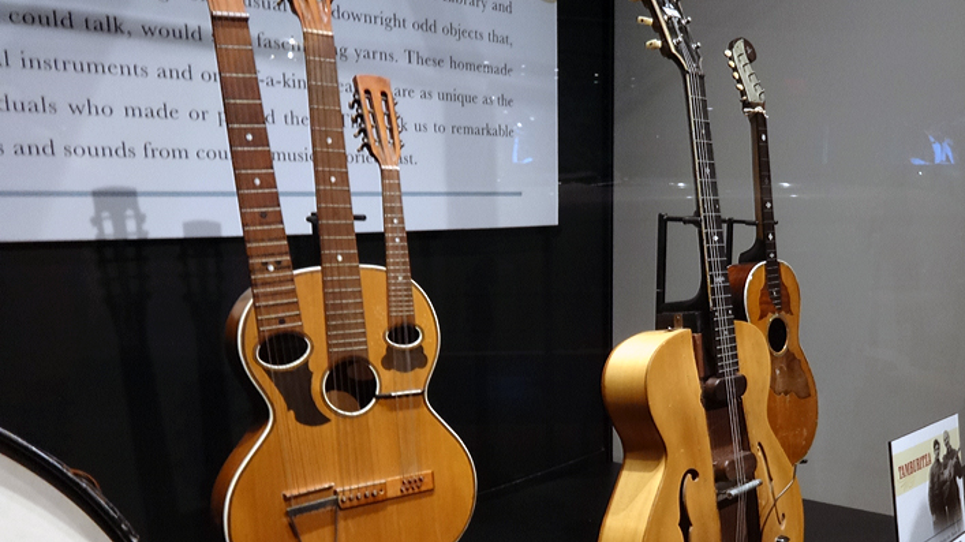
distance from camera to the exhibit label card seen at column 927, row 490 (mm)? 1474 mm
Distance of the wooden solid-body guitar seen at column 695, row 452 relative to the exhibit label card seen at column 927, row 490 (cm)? 34.9 cm
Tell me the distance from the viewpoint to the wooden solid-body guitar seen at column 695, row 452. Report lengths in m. 1.479 m
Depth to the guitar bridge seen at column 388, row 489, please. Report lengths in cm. 149.6 cm
